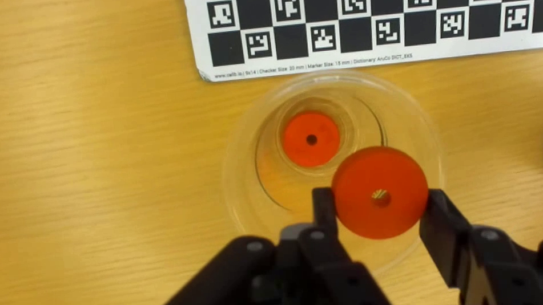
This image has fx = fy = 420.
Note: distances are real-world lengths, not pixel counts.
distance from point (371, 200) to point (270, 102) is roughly 0.13 m
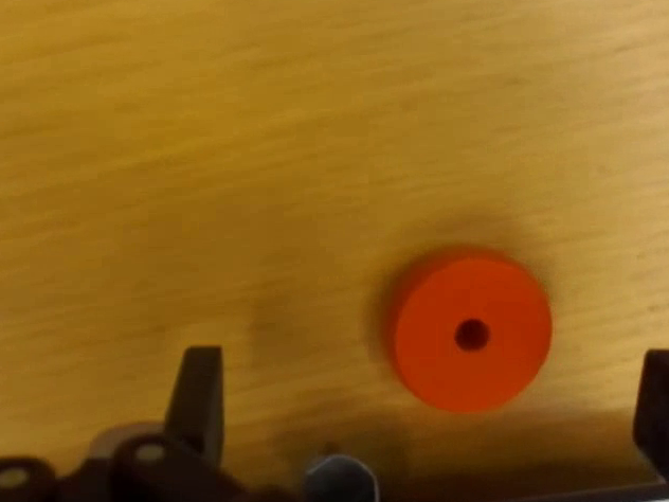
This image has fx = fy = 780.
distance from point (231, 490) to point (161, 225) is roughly 0.08 m
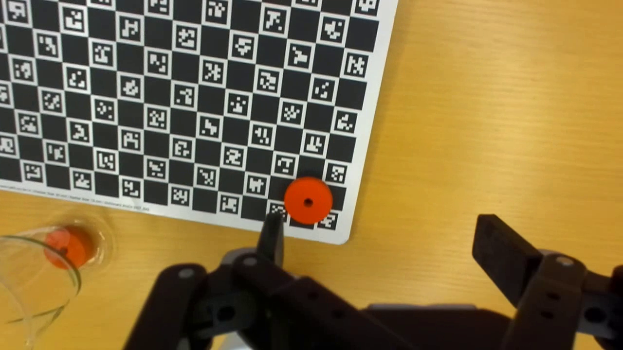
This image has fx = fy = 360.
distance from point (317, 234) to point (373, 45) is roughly 0.15 m
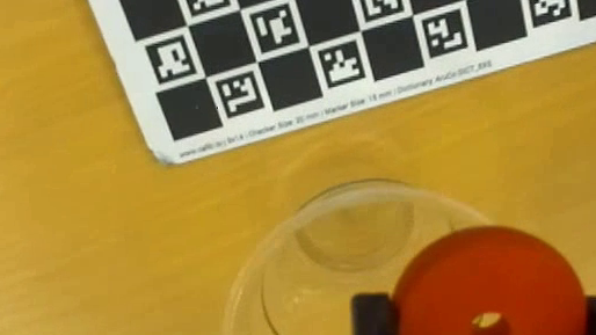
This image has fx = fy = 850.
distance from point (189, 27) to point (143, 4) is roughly 0.02 m
